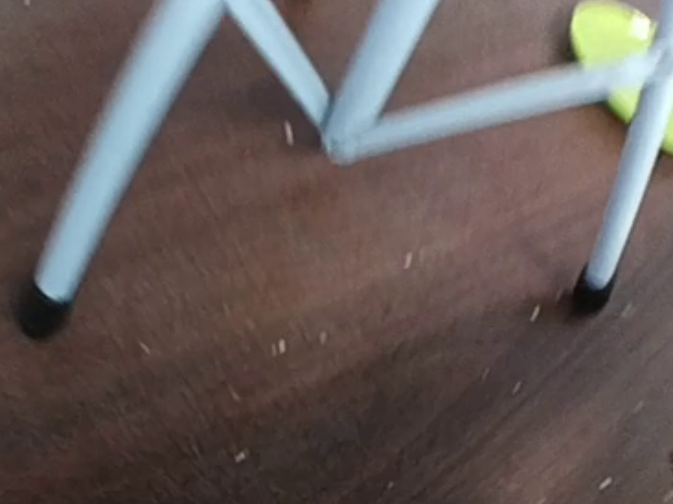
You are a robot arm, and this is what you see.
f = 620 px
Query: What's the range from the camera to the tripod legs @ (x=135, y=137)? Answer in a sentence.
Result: In this image, the depth of the tripod legs @ (x=135, y=137) is roughly 16.5 cm.
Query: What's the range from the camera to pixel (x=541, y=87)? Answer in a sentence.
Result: In this image, the depth of pixel (x=541, y=87) is roughly 20.9 cm.
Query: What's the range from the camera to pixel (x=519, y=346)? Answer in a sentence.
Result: In this image, the depth of pixel (x=519, y=346) is roughly 28.4 cm.
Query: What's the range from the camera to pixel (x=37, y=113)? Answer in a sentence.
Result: In this image, the depth of pixel (x=37, y=113) is roughly 26.9 cm.
